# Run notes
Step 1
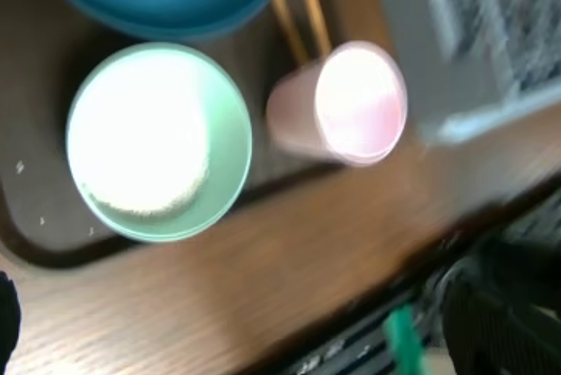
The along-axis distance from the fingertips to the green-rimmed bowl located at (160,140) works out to 0.236 m.
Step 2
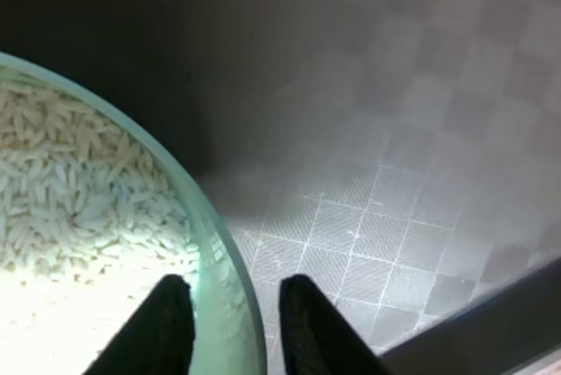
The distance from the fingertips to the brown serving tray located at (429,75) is 0.071 m.
